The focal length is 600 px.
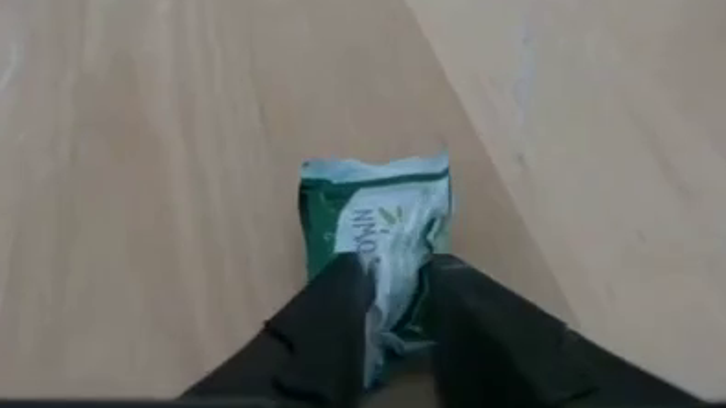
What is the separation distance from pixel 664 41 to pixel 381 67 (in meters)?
0.071

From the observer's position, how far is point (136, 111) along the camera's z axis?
0.473ft

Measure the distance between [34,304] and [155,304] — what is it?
2.5 cm

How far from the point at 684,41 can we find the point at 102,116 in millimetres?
146

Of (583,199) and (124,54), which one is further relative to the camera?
(124,54)

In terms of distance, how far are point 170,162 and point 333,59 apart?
0.049 meters

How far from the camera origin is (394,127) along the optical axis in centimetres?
13.6

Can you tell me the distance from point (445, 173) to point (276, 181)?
0.039 metres

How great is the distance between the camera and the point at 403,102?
0.463 ft

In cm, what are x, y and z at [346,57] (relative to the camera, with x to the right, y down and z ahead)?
(-0.4, -3.8, 15.2)

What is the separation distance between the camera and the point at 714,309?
108 millimetres

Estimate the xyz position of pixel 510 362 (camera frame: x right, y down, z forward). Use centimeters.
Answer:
(1.7, 1.8, 6.9)

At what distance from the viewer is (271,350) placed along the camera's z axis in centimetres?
6.9

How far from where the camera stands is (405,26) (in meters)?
0.158

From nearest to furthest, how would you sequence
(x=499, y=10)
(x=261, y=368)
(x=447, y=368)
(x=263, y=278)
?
(x=261, y=368) → (x=447, y=368) → (x=263, y=278) → (x=499, y=10)

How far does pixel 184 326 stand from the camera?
0.110 meters

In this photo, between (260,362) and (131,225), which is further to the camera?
(131,225)

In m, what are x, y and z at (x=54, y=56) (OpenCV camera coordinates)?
(-0.086, -0.041, 0.159)

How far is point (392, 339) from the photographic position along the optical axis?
9.8 centimetres

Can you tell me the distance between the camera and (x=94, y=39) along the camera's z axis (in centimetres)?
16.2

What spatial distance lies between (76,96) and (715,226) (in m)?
0.149

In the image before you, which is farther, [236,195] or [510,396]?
[236,195]

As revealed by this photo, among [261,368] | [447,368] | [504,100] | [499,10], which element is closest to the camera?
[261,368]
